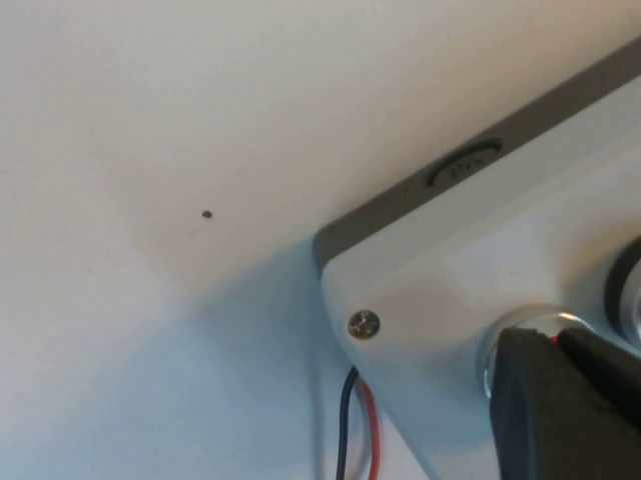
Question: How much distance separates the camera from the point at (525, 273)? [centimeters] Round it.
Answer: 13

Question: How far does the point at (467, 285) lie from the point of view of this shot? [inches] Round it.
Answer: 5

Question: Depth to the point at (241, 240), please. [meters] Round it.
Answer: 0.19

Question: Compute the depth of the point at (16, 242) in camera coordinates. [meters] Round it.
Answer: 0.18

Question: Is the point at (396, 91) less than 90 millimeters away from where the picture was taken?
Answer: No

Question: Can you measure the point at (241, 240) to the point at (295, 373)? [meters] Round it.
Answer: 0.05

